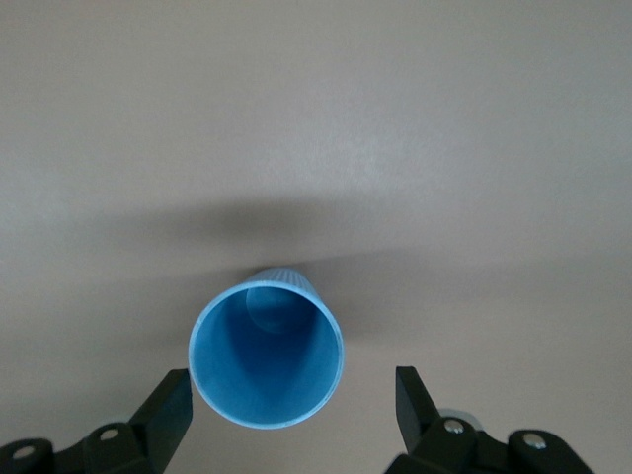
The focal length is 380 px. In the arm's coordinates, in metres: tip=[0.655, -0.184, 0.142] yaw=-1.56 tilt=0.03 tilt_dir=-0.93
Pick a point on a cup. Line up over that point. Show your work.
Cup: at (267, 350)
Going straight down, the gripper lands at: (299, 293)
Error right in the image ≈ -0.024 m
Error up in the image ≈ -0.037 m
Image right, in the arm's axes = (cos(yaw), sin(yaw)) = (cos(-1.56), sin(-1.56)) = (0.011, -1.000)
Image up, in the arm's axes = (-sin(yaw), cos(yaw)) = (1.000, 0.011)
Move = error right × image right + error up × image up = -0.024 × (0.011, -1.000) + (-0.037) × (1.000, 0.011) = (-0.037, 0.024) m
Goal = tip + move = (0.655, -0.184) + (-0.037, 0.024) = (0.618, -0.160) m
Length of the move = √((-0.037)² + 0.024²) = 0.044 m
Lined up before moving (within 0.02 m)? 0.044 ≥ 0.02, so no
